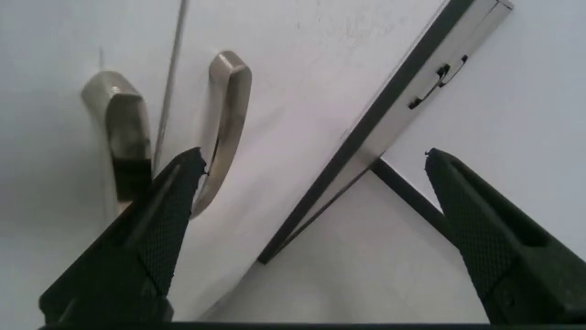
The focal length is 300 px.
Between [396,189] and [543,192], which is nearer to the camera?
[543,192]

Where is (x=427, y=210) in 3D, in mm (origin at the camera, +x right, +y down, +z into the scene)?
(536, 169, 1172)

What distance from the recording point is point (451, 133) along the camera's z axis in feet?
3.31

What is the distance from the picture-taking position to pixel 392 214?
1152 millimetres

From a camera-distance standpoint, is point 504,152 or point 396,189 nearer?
point 504,152

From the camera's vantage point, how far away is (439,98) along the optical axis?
0.98 m

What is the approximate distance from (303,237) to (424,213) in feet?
1.88

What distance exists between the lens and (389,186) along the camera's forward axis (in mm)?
1232

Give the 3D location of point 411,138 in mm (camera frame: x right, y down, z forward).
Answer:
(439, -105, 1088)

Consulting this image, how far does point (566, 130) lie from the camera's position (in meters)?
0.85

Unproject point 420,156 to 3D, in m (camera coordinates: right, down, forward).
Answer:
(0.477, -0.041, 1.096)

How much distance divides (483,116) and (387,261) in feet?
1.83

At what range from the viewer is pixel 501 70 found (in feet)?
2.84

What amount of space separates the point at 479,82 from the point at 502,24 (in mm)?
164

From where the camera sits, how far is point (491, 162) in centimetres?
98.6

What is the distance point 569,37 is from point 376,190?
71.4 centimetres

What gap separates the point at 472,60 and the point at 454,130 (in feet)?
0.74

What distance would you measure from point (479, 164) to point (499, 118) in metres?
0.17

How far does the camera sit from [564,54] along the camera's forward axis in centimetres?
78.3

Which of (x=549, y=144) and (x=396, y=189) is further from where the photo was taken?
(x=396, y=189)

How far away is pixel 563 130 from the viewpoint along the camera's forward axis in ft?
2.79
